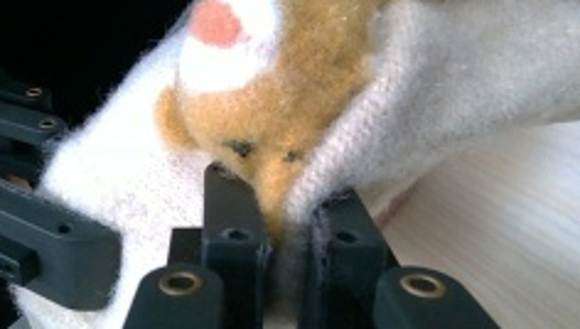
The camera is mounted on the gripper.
The point at (77,227) — depth? A rough figure will do.
That's 12 cm.
Can you tell how far the point at (185,52) is from the camera? A rough figure will do.
About 10 cm.
Find the distance between the point at (195,195) and the camera. A rough figure will do.
11 cm from the camera.
